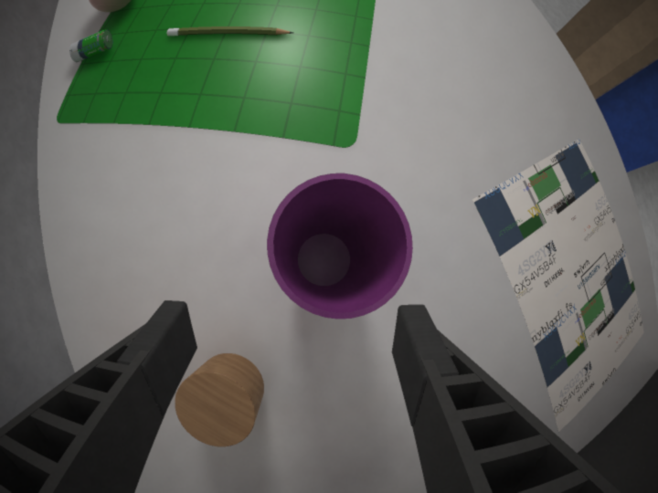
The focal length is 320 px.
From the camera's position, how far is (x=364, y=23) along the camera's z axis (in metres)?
0.290

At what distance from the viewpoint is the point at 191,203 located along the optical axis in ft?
0.836

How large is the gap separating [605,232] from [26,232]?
95.8cm

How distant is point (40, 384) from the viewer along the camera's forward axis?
0.354 m

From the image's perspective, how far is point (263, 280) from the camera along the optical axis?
25.4 centimetres

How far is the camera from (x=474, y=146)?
285 millimetres

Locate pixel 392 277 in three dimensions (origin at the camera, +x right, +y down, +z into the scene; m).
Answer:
(0.031, 0.016, 0.155)

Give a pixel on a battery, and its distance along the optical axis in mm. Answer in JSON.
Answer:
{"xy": [90, 46], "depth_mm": 239}

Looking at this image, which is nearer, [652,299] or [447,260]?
[447,260]

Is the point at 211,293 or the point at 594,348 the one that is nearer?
the point at 211,293

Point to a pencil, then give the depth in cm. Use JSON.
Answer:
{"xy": [227, 30], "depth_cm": 26.8}

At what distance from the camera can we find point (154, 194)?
0.252 meters

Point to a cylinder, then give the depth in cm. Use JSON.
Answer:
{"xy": [220, 400], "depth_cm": 18.5}

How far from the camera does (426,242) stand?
269mm

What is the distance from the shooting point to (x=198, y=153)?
260 mm

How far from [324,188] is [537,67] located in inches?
14.94

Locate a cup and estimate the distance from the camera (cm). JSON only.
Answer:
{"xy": [339, 246], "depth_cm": 25.8}

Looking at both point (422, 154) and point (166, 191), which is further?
point (422, 154)

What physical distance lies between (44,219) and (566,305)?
0.564 metres

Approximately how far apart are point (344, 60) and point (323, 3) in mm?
94

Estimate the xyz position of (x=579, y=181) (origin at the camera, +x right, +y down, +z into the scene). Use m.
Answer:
(0.303, -0.079, 0.297)
